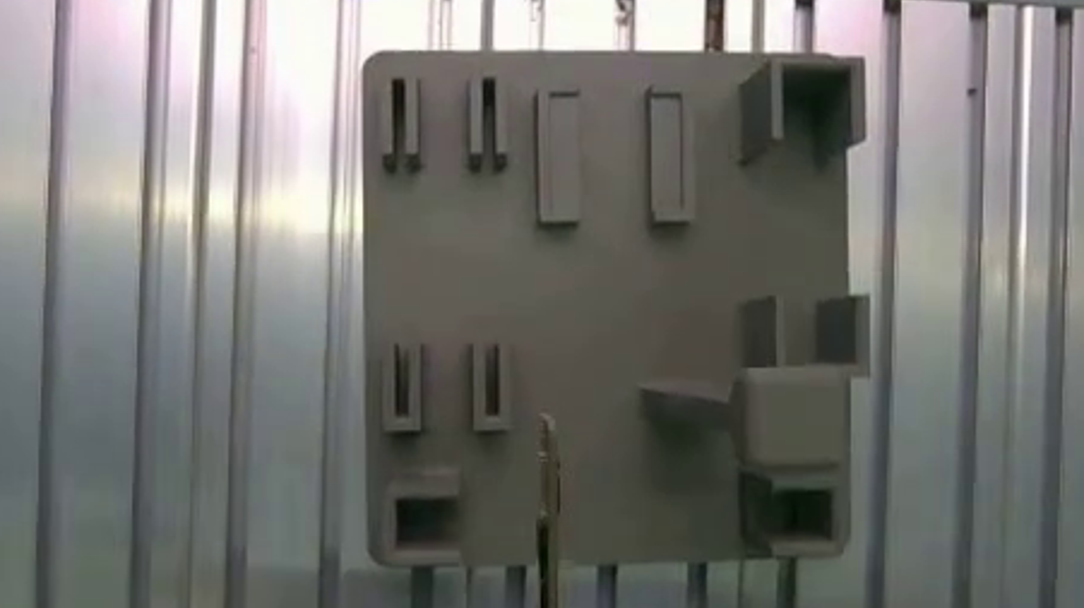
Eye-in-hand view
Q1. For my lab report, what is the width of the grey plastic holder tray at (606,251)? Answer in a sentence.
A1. From the image, the width of the grey plastic holder tray at (606,251) is estimated at 20.1 cm.

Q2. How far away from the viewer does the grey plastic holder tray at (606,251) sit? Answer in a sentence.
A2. The depth at the grey plastic holder tray at (606,251) is 40.5 cm.

